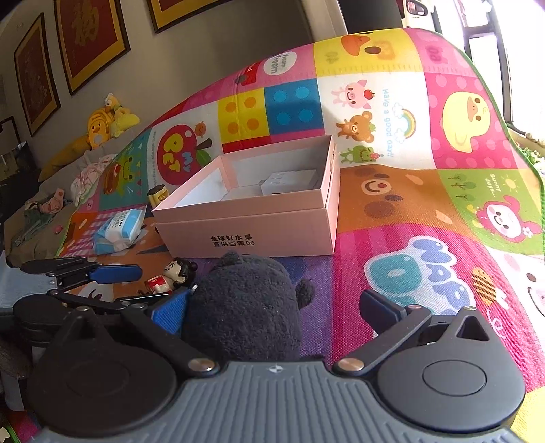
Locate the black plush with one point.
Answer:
(248, 306)

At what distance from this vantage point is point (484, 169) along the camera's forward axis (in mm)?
342

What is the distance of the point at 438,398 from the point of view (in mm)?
39

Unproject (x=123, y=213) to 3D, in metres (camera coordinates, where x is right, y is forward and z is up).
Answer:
(-0.262, 0.381, 0.027)

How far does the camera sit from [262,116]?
43.8 centimetres

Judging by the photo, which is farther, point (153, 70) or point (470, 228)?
point (153, 70)

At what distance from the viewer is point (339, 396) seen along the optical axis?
1.82 inches

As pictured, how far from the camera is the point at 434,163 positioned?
38.3 cm

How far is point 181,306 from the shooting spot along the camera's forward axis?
106mm

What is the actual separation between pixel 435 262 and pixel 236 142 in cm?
40.4

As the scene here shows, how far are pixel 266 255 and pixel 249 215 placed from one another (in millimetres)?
47

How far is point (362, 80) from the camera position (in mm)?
373

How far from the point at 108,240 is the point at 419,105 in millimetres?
579

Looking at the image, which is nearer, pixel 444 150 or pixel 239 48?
pixel 444 150

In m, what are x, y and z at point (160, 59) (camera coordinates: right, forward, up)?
(-0.667, 1.111, 0.983)

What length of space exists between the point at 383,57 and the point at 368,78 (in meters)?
0.06

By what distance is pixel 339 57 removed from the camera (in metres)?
0.38

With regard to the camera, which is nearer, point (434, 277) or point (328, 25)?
point (434, 277)
